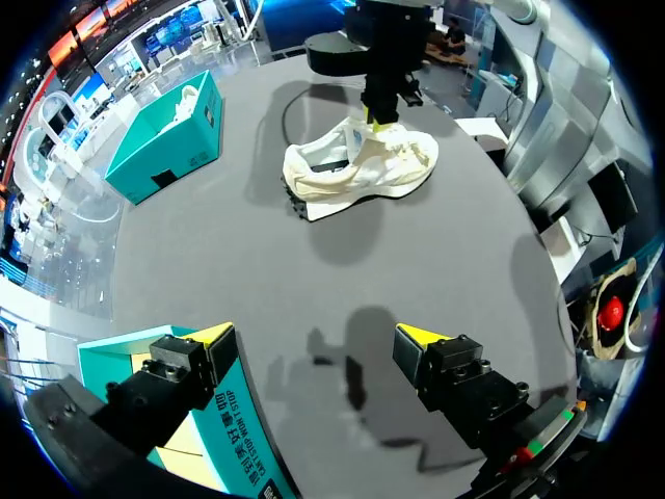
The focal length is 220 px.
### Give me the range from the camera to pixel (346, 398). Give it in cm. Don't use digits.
Twenty-five centimetres

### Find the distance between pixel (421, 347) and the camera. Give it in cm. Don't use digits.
Eight centimetres

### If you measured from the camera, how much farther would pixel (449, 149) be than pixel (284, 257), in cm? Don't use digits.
Six centimetres

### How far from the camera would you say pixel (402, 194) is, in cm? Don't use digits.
Thirty-five centimetres

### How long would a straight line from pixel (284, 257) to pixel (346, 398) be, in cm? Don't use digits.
Twenty-three centimetres

